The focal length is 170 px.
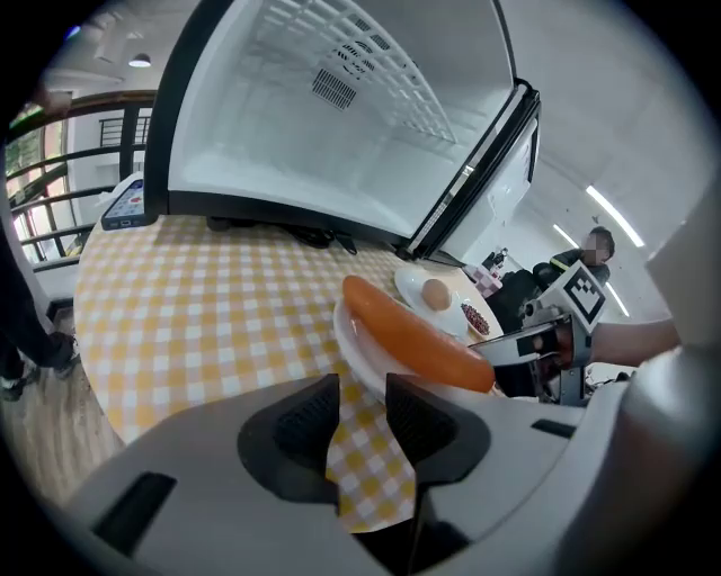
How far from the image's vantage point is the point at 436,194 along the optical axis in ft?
0.980

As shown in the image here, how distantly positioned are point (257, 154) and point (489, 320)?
65.6 centimetres

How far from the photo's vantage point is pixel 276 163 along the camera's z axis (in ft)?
0.851

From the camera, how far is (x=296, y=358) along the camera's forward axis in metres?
0.114

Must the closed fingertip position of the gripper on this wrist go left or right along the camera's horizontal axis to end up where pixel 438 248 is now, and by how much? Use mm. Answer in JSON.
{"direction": "right", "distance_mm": 155}

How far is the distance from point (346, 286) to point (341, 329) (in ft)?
0.128

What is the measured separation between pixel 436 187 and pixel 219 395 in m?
0.418

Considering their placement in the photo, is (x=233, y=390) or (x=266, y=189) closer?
(x=233, y=390)

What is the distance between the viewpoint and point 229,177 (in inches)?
4.77

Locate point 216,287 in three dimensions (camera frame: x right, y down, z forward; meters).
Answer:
(-0.122, -0.002, 0.116)

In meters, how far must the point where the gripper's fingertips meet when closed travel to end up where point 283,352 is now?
0.066

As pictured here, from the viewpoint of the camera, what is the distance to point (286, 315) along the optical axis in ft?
0.443

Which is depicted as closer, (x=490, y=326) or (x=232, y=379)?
(x=232, y=379)

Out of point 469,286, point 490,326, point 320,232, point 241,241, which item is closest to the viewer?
point 241,241

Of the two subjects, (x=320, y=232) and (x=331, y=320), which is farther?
(x=320, y=232)

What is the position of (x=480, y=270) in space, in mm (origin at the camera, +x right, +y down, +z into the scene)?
(1055, -178, 1355)

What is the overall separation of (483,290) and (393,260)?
142.6 centimetres

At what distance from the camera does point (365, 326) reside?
14.4 cm

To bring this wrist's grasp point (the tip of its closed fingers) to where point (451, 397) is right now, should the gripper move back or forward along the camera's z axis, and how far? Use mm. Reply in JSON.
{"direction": "back", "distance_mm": 40}

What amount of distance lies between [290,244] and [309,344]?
0.142m

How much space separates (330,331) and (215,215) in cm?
15.0

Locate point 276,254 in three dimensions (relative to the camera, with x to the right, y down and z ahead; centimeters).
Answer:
(-10.0, -4.1, 18.2)

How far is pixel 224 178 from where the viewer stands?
11.6cm

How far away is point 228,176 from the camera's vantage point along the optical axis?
0.398 feet

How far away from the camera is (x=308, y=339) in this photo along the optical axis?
0.130 m

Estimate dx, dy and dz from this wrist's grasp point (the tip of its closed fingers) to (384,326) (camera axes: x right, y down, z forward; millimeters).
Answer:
(10, -23, 29)

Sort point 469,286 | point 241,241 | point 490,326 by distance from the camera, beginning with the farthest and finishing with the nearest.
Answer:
1. point 469,286
2. point 490,326
3. point 241,241
